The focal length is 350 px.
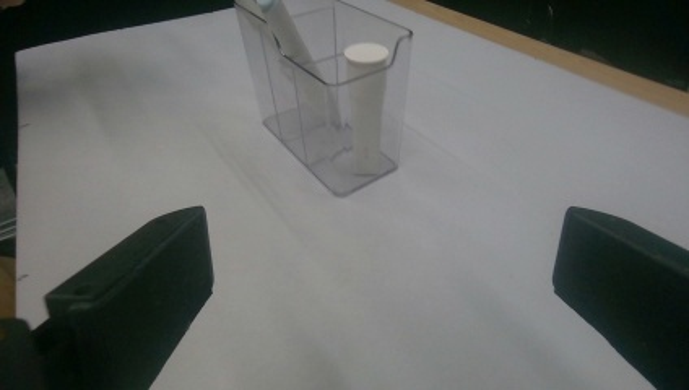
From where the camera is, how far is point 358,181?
25.2 centimetres

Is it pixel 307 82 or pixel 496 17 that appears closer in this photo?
pixel 307 82

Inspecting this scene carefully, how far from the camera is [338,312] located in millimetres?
189

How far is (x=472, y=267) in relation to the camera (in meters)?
0.208

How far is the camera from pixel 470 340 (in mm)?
177

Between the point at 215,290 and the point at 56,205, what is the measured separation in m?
0.151

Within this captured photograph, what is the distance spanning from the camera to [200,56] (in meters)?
0.430

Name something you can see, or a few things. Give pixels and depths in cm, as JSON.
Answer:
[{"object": "pen", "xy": [283, 38], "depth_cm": 19.8}, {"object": "tube", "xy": [364, 101], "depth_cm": 20.9}]

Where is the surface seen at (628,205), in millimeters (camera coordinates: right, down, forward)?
(195, 7, 242)

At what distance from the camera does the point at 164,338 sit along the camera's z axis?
67mm

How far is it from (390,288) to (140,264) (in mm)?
157

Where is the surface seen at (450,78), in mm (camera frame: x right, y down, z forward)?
(114, -124, 377)

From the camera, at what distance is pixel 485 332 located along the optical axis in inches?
7.08

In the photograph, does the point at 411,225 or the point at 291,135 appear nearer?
the point at 411,225

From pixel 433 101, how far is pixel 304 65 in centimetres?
16.7

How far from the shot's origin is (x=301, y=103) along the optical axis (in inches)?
8.93

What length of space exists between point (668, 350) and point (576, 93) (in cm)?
35.8
